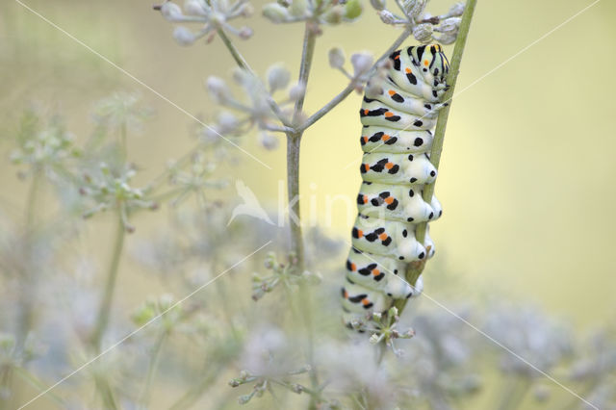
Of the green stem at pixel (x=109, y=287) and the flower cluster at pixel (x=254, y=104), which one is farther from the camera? The farther one is the green stem.
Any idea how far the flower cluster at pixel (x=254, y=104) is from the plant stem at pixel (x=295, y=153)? Roughly 1.4 cm in a straight line.
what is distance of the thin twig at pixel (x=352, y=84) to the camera Somewhere near 11.2 cm.
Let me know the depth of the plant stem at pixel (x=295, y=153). The camera is 12.0 cm from the plant stem at pixel (x=295, y=153).
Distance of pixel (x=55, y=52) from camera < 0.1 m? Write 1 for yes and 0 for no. 0
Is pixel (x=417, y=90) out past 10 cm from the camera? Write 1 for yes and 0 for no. 1
